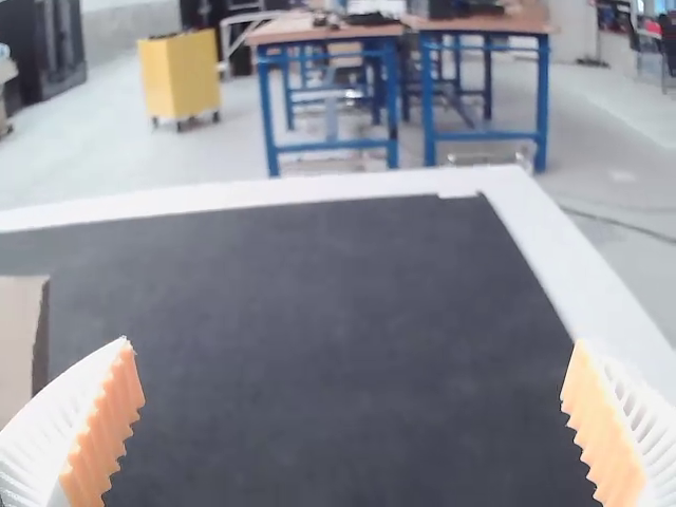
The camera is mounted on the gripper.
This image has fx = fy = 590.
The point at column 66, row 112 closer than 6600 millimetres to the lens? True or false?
true
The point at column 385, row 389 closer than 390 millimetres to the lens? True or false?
false
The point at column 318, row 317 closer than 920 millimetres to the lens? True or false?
true
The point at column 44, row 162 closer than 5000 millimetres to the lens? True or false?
true
